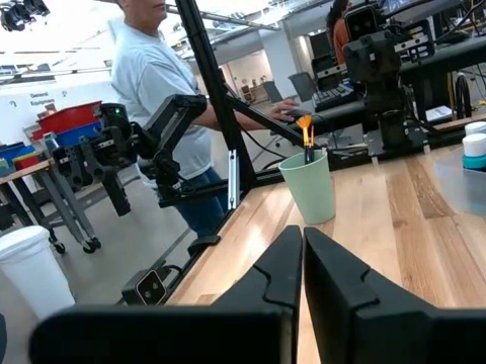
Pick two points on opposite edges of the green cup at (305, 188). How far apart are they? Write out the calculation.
Actual size ≈ 6.5 cm
Endpoints: (291, 191), (331, 184)
Size in pixels = √((331 - 291)² + (191 - 184)²) = 41 px
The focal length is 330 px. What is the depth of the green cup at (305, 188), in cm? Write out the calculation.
Depth = focal length · actual size / size in pixels = 330 · 6.5 / 41 = 52.3 cm
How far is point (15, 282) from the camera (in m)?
2.087
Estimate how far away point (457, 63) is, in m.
1.006
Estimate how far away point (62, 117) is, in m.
3.199
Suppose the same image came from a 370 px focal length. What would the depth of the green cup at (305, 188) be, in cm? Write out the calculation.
Depth = focal length · actual size / size in pixels = 370 · 6.5 / 41 = 58.7 cm
